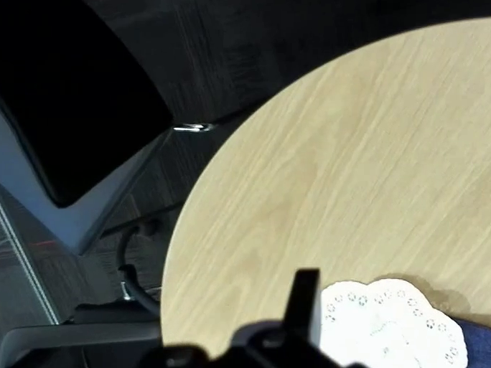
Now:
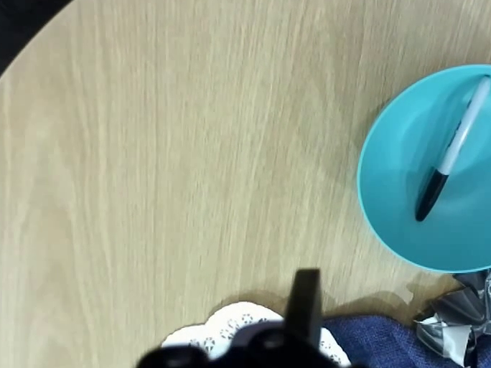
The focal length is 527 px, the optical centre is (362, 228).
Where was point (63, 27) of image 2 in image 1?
[387, 47]
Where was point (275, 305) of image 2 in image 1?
[425, 293]
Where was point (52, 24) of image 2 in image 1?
[380, 42]
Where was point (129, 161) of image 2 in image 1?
[380, 150]
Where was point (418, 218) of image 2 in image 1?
out of view
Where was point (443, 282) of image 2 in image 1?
out of view
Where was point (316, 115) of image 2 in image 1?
out of view
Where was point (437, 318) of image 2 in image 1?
out of view
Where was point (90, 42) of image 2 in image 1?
[399, 63]
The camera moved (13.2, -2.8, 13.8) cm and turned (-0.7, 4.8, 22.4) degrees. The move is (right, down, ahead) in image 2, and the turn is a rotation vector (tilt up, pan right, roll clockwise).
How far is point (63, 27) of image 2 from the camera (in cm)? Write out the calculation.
In image 1: (387, 47)
Lens distortion: small
Corrected for the turn = (387, 47) rotated by (0.7, -4.8, -22.4) degrees = (271, 52)
Shift in x = 271 − 63 = 208 px
Pixels from centre = 271 − 362 = -91 px
Depth = (focal length × move right − pixels from centre × move ahead) ÷ shift = (527 × 13.2 − (-91) × 13.8) ÷ 208 = (6956.4 − (-1255.8)) ÷ 208 = 8212.2 ÷ 208 = 39.5 cm
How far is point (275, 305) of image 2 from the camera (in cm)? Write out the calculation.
In image 1: (425, 293)
Lens distortion: small
Corrected for the turn = (425, 293) rotated by (0.7, -4.8, -22.4) degrees = (400, 266)
Shift in x = 400 − 275 = 125 px
Pixels from centre = 400 − 362 = 38 px
Depth = (focal length × move right − pixels from centre × move ahead) ÷ shift = (527 × 13.2 − 38 × 13.8) ÷ 125 = (6956.4 − 524.4) ÷ 125 = 6432 ÷ 125 = 51.5 cm
